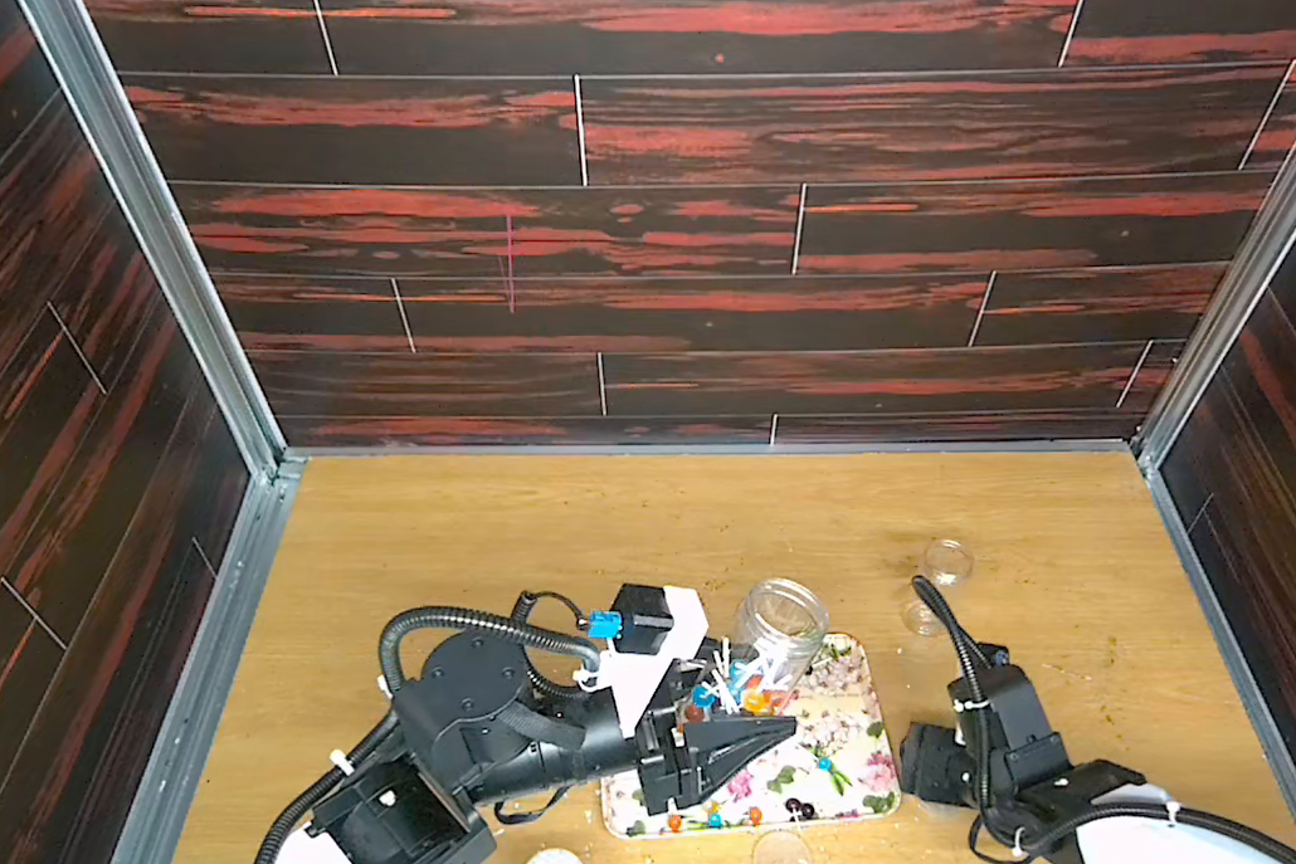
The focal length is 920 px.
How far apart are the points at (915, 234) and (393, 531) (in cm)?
70.5
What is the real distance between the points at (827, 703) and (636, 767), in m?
0.46
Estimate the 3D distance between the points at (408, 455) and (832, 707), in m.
0.65
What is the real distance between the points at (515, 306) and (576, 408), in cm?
17.2
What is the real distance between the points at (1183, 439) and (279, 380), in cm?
117.2
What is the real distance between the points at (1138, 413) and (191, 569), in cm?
120.4
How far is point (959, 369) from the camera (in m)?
1.14
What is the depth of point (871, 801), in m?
0.91
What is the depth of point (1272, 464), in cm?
101.2
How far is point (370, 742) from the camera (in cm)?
55.4
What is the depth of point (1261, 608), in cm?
103.6
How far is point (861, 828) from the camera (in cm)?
90.3
